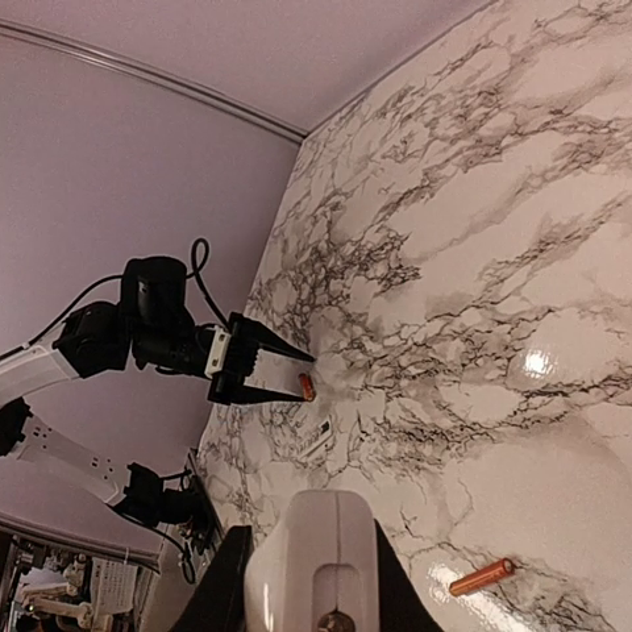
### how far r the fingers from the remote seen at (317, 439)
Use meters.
0.366 meters

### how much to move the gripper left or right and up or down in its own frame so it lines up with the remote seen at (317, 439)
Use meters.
0.027 meters to the right, 0.228 meters down

